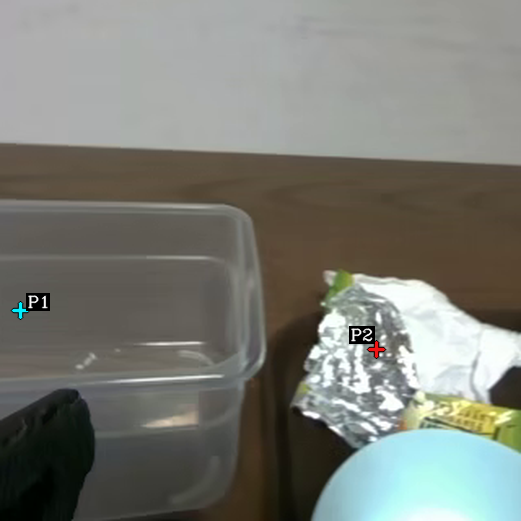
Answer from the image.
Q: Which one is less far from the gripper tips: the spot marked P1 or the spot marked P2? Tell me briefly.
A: The nearer one: the spot marked P2.
